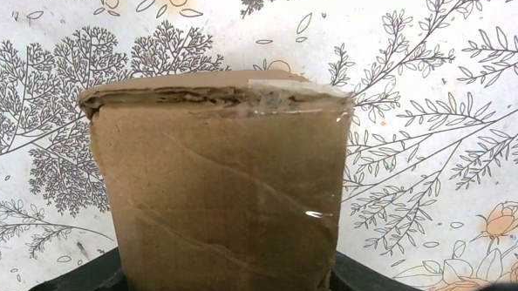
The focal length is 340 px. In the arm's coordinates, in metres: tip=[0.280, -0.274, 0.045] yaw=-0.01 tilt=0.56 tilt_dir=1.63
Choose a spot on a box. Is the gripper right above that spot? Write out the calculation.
Box: pixel (220, 164)
Spot straight below the gripper: (228, 226)
Error right in the image ~ 0.002 m
Error up in the image ~ 0.047 m
Image right, in the arm's axes = (cos(yaw), sin(yaw)) = (cos(-0.01), sin(-0.01)) = (1.000, -0.010)
Image up, in the arm's axes = (-sin(yaw), cos(yaw)) = (0.010, 1.000)
Move = error right * image right + error up * image up = 0.002 * (1.000, -0.010) + 0.047 * (0.010, 1.000) = (0.002, 0.047) m
New position = tip + move = (0.280, -0.274) + (0.002, 0.047) = (0.282, -0.227) m
Length of the move = sqrt(0.002**2 + 0.047**2) = 0.047 m
Lined up (within 0.02 m)? 0.047 >= 0.02, so no
